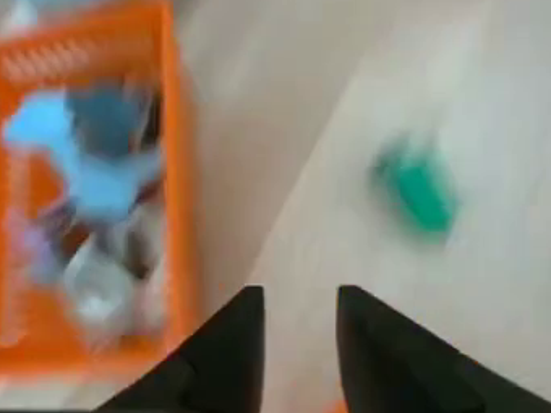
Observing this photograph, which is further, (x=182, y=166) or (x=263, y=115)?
(x=263, y=115)

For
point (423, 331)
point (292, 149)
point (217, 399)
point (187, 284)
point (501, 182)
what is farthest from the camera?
point (292, 149)

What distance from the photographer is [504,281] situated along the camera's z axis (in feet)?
0.691

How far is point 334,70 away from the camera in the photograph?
25.2cm

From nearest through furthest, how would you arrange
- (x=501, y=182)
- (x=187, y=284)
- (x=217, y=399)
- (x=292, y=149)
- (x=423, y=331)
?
(x=217, y=399), (x=423, y=331), (x=187, y=284), (x=501, y=182), (x=292, y=149)

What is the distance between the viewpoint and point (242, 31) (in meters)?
0.269

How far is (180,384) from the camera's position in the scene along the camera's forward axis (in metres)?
0.063

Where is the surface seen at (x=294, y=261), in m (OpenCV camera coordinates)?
(0.008, 0.024, 0.231)

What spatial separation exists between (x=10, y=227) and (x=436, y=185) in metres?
0.196

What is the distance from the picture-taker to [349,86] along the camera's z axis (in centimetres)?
24.8

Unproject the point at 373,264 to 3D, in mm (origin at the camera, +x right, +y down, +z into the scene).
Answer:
(41, 25, 223)

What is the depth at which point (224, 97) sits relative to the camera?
261 mm

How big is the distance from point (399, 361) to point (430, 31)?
209mm

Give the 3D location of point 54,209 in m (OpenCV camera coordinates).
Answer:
(-0.096, 0.001, 0.222)

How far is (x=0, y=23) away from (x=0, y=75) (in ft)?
0.292

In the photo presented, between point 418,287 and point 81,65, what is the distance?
0.598 ft

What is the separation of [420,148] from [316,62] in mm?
66

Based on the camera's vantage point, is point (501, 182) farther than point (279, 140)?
No

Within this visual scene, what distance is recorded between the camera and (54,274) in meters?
0.218

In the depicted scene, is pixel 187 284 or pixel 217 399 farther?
pixel 187 284

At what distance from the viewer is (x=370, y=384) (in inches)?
3.24

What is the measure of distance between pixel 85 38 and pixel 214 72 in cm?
6.5

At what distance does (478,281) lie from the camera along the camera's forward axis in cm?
21.3
